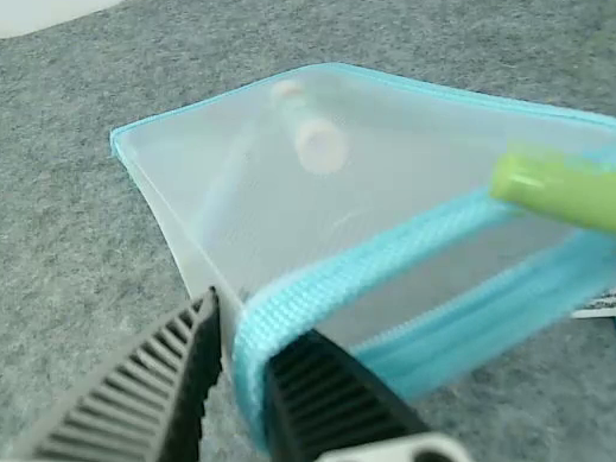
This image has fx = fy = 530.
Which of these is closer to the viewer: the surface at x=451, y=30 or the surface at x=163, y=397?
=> surface at x=163, y=397
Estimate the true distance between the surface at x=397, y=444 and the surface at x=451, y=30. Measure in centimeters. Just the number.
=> 29.5
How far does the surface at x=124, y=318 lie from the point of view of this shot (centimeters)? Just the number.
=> 22.3
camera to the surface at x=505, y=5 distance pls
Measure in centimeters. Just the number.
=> 33.0
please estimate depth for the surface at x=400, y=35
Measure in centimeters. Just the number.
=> 32.7
